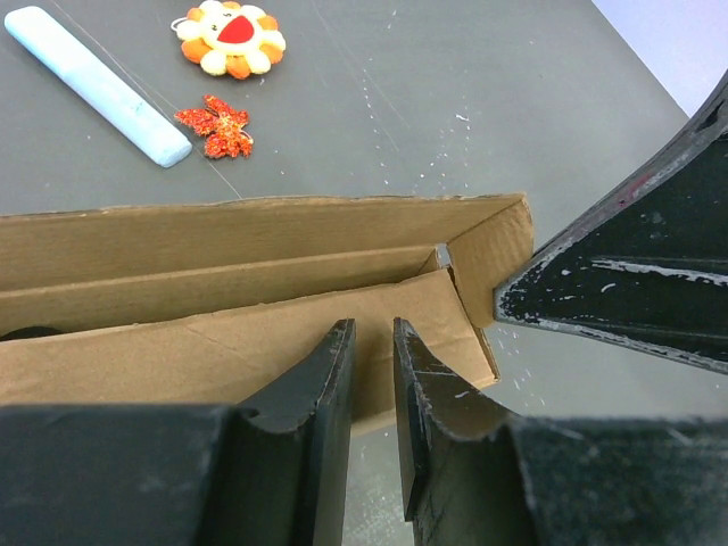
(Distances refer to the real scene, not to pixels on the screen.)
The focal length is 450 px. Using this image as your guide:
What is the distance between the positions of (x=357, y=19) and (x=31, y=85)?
9.67 inches

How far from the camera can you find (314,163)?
292mm

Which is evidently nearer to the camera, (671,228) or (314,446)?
(314,446)

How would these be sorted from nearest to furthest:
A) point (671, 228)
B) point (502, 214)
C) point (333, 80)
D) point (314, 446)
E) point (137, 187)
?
point (314, 446) → point (671, 228) → point (502, 214) → point (137, 187) → point (333, 80)

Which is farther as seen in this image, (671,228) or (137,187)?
(137,187)

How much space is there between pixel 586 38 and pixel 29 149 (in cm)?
55.3

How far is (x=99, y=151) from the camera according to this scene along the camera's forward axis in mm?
244

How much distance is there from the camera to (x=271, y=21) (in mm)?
307

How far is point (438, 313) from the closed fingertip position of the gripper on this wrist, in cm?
3.0

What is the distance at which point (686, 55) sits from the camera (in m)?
0.527

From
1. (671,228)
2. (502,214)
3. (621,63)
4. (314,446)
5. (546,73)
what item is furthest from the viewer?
(621,63)

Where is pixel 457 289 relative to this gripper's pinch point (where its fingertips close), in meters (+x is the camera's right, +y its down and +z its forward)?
(0.033, -0.013, 0.024)

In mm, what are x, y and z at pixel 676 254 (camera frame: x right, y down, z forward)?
(83, -5, 119)

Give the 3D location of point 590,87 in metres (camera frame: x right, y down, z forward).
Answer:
(0.233, -0.197, 0.464)

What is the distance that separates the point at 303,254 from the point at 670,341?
0.356 ft

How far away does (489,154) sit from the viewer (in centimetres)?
35.9

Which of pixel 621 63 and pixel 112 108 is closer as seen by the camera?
pixel 112 108

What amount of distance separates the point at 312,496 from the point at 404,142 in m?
0.301

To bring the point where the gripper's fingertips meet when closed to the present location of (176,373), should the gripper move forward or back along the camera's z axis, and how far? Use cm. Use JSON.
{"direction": "back", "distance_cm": 2.5}

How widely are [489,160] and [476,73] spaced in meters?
0.102

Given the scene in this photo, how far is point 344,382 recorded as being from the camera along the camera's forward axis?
101mm

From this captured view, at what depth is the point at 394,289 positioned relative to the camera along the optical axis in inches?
6.33

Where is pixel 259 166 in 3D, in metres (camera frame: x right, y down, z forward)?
(-0.068, -0.067, 0.276)

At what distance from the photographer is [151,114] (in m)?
0.248

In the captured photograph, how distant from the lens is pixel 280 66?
12.56 inches

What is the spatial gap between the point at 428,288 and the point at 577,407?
0.585 ft

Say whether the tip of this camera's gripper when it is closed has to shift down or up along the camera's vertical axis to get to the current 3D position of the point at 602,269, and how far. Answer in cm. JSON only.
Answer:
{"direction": "up", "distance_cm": 2.1}
